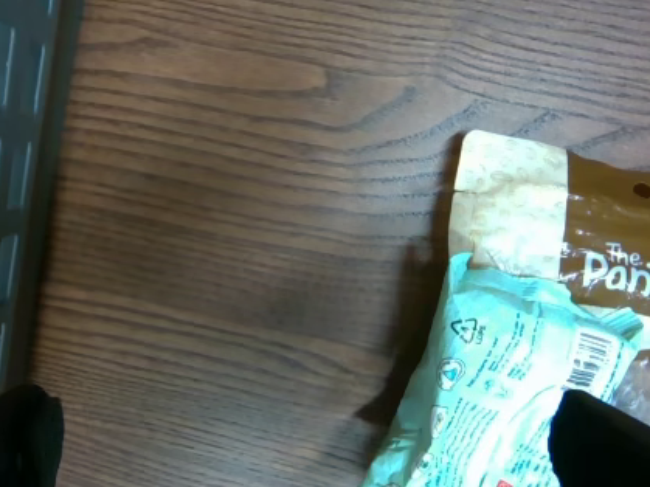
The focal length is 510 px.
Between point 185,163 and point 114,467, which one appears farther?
point 114,467

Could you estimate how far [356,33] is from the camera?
0.222 meters

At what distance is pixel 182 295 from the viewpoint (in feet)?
0.783

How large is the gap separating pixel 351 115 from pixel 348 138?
0.010 metres

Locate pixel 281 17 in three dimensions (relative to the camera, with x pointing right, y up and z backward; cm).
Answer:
(-2.0, 10.1, -22.2)

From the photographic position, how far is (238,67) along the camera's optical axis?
225 millimetres

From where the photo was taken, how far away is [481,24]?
0.221 meters

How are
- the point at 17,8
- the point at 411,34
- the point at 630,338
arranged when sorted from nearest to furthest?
the point at 17,8
the point at 630,338
the point at 411,34

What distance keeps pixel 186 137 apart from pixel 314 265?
84mm

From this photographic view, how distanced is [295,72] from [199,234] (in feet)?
0.285

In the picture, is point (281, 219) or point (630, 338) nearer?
point (630, 338)

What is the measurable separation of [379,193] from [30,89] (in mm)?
147

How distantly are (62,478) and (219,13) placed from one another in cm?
24.3

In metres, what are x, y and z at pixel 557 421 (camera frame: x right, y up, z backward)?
(0.042, -0.032, -0.094)

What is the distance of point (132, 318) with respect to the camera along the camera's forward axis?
24.0 centimetres

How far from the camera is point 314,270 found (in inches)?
9.30

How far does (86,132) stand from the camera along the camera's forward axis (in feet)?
0.752

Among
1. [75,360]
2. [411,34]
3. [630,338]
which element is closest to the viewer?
[630,338]

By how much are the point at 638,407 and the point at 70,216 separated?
26.2 cm

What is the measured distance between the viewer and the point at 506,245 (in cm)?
20.5

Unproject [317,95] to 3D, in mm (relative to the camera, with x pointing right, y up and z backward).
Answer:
(-4, 67, -226)

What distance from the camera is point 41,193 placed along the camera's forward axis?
21.8 cm
